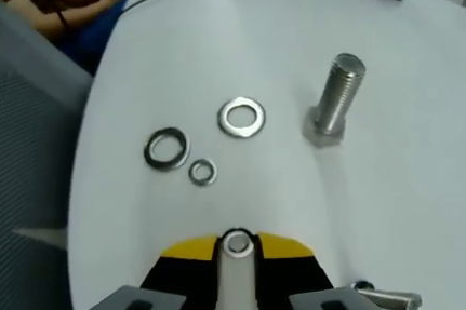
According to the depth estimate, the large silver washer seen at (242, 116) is 17.5 centimeters from the camera.
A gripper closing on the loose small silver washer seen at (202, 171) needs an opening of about 1.9 centimeters.
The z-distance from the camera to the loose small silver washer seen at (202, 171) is 15.4 centimeters.
